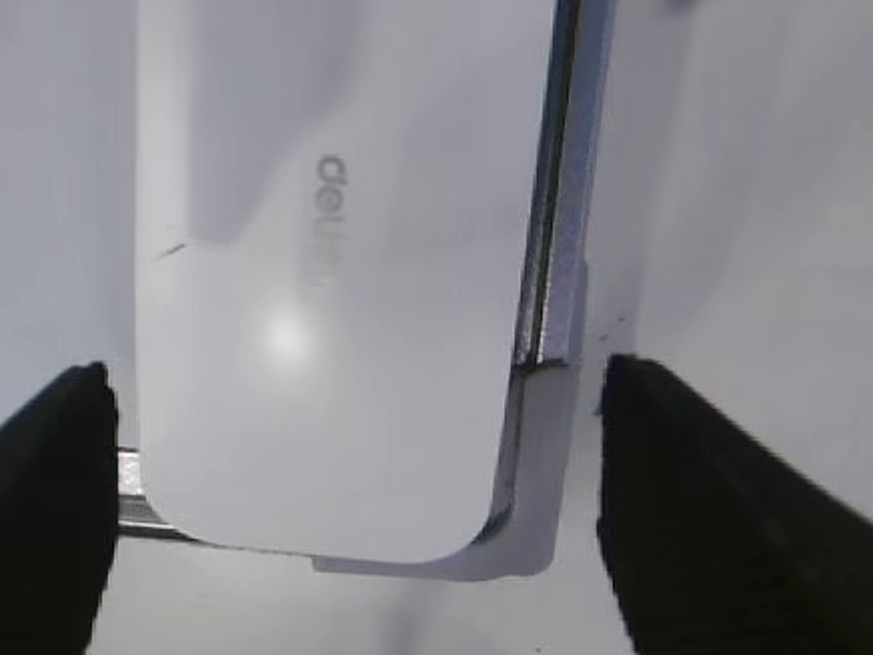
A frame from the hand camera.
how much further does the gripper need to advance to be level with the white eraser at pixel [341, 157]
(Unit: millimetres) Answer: I'd say 40 millimetres.
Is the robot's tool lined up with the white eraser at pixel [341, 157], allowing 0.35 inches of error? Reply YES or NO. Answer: NO
